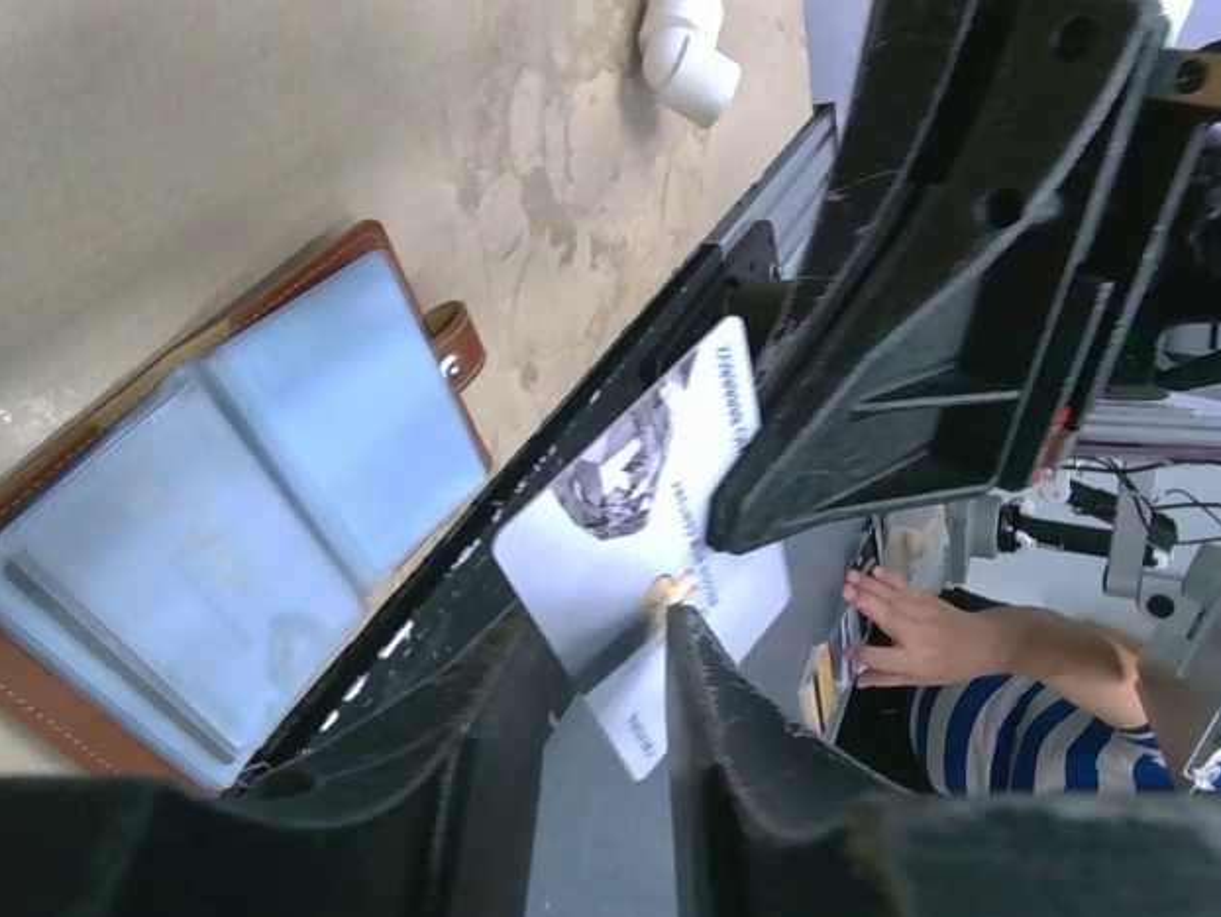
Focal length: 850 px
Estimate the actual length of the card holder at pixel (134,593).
Roughly 14.6cm.
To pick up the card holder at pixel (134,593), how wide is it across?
Roughly 10.1cm.
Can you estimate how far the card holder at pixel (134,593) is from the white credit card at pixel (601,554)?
Roughly 14.0cm.
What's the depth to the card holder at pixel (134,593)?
Roughly 20.6cm.
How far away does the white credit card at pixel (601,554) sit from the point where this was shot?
Roughly 13.4cm.
